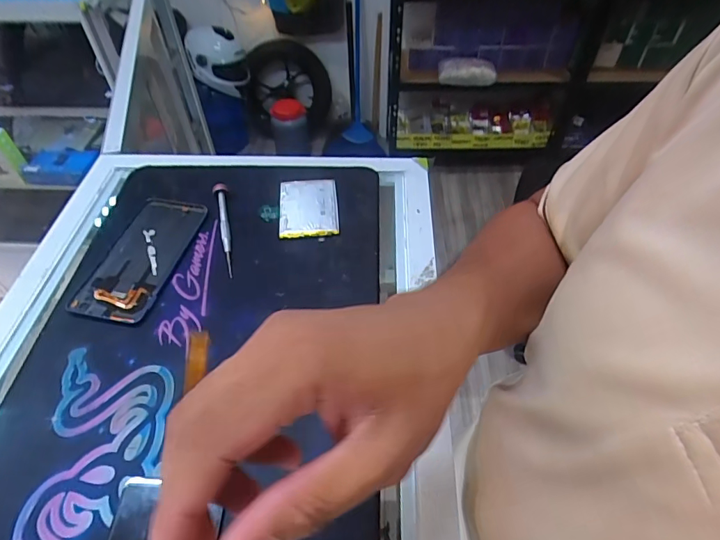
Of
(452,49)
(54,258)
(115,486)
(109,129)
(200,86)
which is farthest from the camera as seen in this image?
(200,86)

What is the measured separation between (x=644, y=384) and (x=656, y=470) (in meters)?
0.033

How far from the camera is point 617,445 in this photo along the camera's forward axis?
19.3 centimetres

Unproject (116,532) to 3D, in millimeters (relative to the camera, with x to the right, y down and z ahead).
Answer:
(-160, 173, 294)

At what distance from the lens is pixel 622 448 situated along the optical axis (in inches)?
7.52

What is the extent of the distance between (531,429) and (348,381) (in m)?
0.149

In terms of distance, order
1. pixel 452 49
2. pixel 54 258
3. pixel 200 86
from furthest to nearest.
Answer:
1. pixel 200 86
2. pixel 452 49
3. pixel 54 258

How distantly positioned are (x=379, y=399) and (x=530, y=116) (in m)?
2.136

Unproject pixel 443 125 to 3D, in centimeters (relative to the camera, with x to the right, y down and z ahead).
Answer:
(39.7, -68.9, 212.9)

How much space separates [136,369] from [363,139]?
2.228 m

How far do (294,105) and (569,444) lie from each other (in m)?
2.381

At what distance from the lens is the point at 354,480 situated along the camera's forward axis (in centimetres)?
16.2

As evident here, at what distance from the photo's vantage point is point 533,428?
0.257 metres

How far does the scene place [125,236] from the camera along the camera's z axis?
46.0 centimetres

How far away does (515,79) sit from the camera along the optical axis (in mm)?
1969

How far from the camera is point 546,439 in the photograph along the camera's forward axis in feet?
0.795

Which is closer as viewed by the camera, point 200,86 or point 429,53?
point 429,53

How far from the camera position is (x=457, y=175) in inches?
84.72

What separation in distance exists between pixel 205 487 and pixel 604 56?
2.272 meters

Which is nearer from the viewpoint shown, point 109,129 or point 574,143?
point 109,129

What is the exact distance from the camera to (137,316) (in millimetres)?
400

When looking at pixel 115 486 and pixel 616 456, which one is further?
pixel 115 486

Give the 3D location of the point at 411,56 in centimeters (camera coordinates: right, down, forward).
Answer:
(22.0, -91.8, 192.0)
